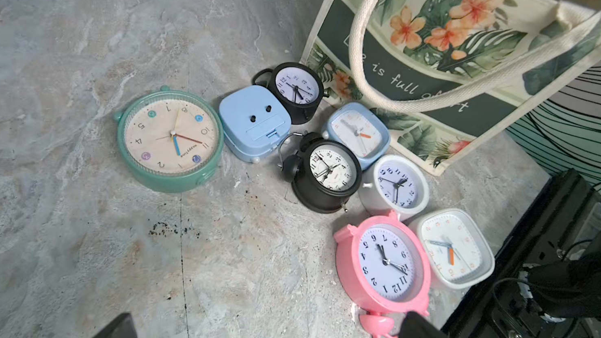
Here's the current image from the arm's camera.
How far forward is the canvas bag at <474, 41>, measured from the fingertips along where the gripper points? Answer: 25.4 cm
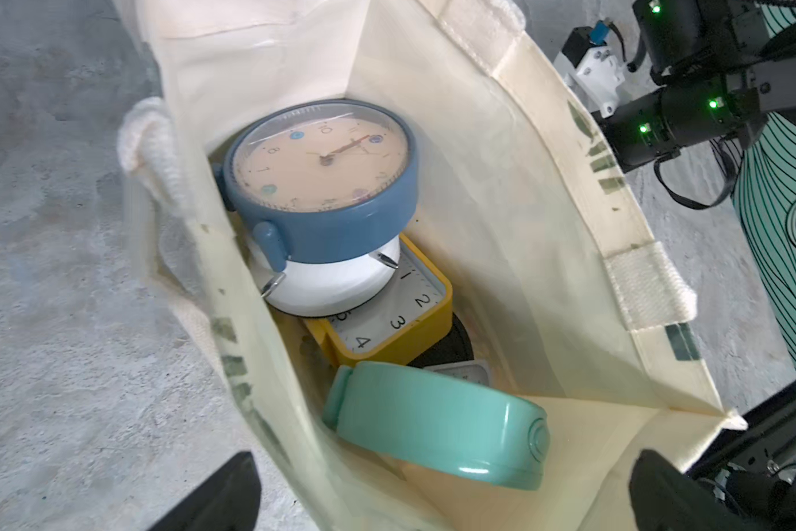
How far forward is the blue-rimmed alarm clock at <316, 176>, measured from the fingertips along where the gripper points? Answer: 16.7 cm
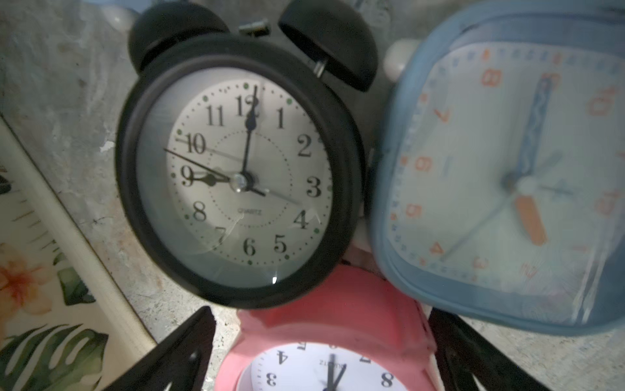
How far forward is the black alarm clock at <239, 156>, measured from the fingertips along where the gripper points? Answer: 0.8 cm
